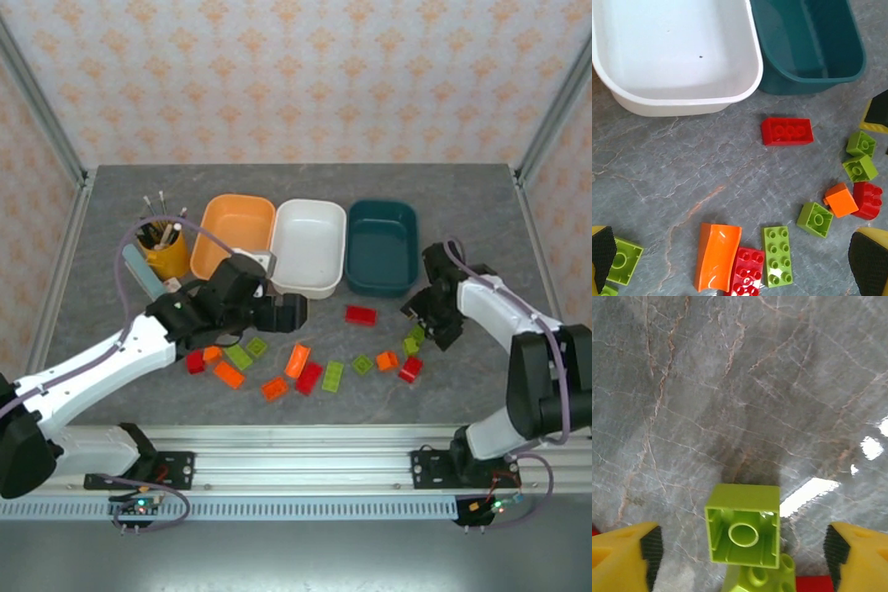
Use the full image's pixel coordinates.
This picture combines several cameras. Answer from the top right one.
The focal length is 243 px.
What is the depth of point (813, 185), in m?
0.326
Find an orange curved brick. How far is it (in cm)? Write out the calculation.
Pixel: (716, 256)
Edge pixels: (697, 256), (734, 260)
Span in the image = √((734 − 697)² + (260 − 256)²) = 37 px
Physical span ≈ 3.7 cm
Depth = focal length × physical span ÷ span in the image = 243 × 3.7 ÷ 37 = 24.3 cm
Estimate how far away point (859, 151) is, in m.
0.340
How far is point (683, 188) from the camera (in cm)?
26.4
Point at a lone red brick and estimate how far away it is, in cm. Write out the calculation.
Pixel: (786, 131)
Edge pixels: (761, 131), (812, 131)
Span in the image = 812 − 761 = 51 px
Physical span ≈ 6.9 cm
Depth = focal length × physical span ÷ span in the image = 243 × 6.9 ÷ 51 = 32.9 cm
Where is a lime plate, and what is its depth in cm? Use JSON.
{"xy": [777, 256], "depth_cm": 27.4}
